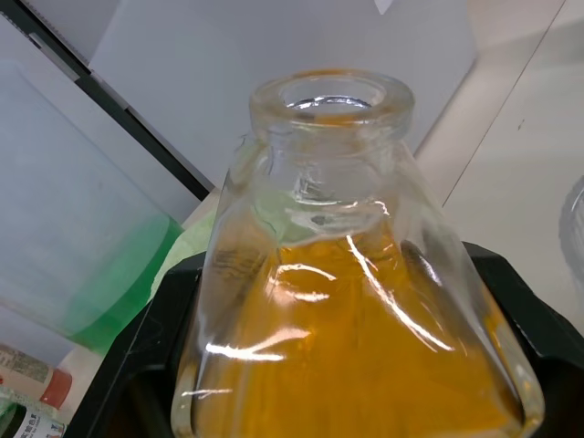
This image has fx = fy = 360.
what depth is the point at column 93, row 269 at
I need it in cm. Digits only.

33.0

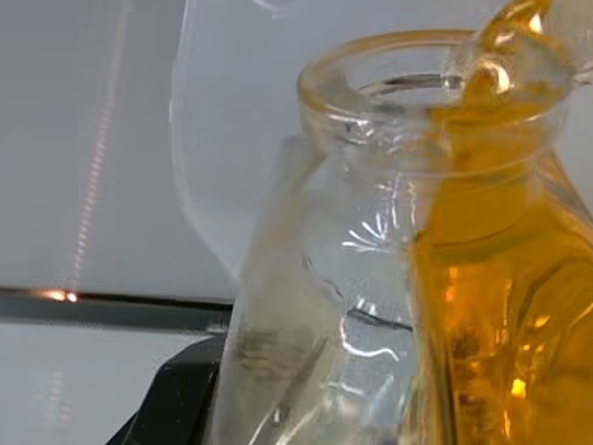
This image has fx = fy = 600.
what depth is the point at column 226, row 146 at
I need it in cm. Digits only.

28.4

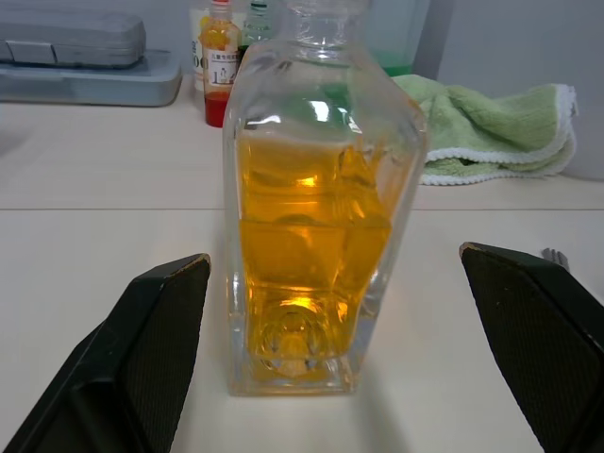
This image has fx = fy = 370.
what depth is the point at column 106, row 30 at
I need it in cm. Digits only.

39.3

